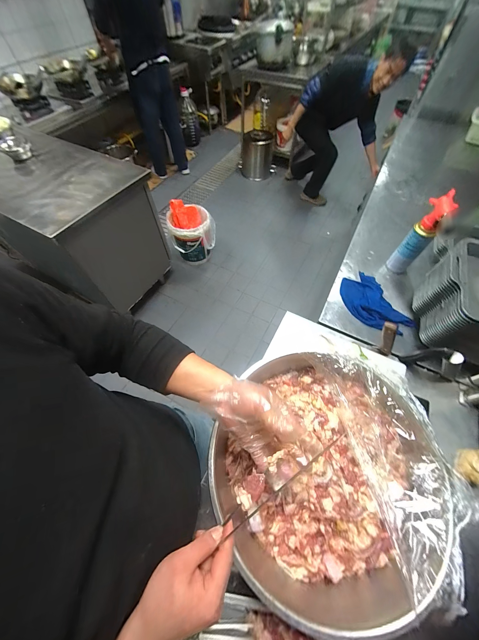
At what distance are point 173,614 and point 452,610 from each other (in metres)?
0.356

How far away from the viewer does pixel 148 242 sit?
1.542 metres

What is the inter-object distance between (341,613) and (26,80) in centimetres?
302.7

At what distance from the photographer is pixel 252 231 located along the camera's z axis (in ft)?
7.152

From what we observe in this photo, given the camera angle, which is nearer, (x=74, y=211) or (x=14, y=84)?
(x=74, y=211)

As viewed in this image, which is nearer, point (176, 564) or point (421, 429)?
point (176, 564)

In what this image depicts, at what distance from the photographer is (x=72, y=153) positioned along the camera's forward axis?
1.238 meters

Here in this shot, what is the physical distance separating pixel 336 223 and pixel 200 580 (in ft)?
8.610

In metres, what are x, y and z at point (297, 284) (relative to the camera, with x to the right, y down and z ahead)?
(0.456, -0.282, 1.803)

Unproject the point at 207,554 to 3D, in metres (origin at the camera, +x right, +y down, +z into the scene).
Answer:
(-0.038, 0.277, 0.269)

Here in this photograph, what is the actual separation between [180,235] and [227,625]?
170.7 centimetres

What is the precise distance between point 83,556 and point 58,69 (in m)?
2.748

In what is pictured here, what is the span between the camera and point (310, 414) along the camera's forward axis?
47.0 centimetres

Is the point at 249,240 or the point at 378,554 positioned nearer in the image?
the point at 378,554

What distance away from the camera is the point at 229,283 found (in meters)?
1.884

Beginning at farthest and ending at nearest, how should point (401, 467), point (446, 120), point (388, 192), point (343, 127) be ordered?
point (343, 127), point (446, 120), point (388, 192), point (401, 467)

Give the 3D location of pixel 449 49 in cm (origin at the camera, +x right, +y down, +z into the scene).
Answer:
(133.0, -171.1, 144.1)

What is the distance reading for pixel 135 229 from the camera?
145.6cm

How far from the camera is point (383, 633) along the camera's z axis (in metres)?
0.290

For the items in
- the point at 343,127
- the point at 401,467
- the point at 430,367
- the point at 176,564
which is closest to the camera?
the point at 176,564

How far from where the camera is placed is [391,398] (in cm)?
43.7

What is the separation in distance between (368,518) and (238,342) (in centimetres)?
120.9

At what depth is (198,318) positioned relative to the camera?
1665 millimetres
